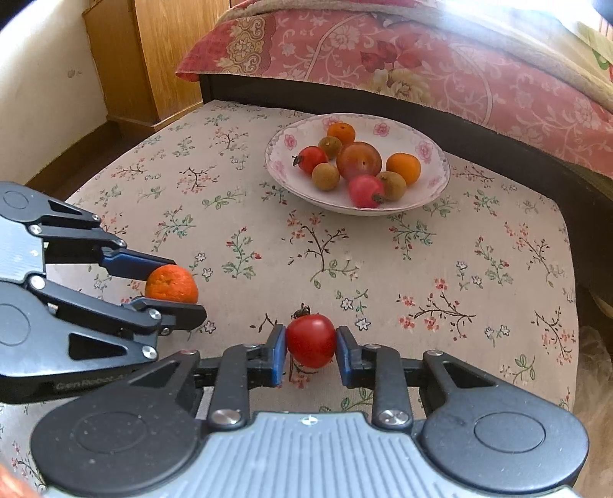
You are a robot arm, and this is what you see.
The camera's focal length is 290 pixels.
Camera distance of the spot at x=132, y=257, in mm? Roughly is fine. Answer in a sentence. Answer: It's about 153 millimetres away.
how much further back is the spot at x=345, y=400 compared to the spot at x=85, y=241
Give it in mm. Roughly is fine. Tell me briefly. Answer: 34 millimetres more distance.
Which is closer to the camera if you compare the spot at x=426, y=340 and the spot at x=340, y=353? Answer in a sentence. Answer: The nearer one is the spot at x=340, y=353.
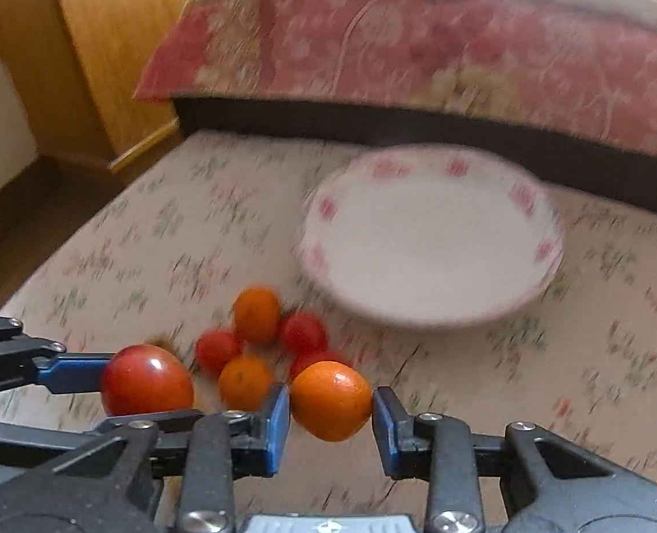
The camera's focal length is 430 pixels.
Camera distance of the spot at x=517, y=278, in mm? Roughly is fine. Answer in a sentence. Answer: It's about 256 millimetres away.
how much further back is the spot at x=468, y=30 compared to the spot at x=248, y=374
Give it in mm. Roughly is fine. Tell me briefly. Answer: 82 millimetres more distance.
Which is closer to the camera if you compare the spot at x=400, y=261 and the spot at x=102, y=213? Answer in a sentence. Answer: The nearer one is the spot at x=400, y=261.
